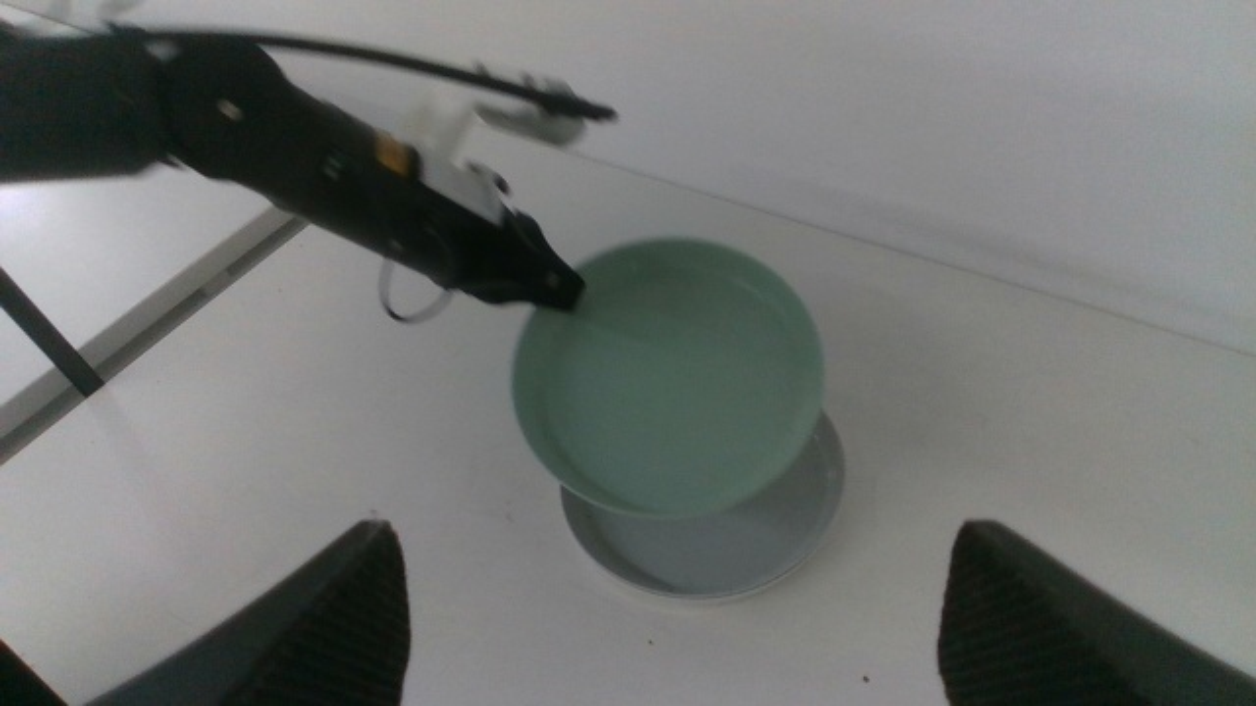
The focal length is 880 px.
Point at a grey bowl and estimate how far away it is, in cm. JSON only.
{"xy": [691, 555], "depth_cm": 54.8}
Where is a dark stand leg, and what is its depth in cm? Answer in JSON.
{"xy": [50, 334], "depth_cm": 66.1}
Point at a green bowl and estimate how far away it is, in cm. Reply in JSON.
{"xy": [678, 373], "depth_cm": 51.3}
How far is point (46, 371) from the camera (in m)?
0.728
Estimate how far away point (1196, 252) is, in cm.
58.7
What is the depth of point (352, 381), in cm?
69.6
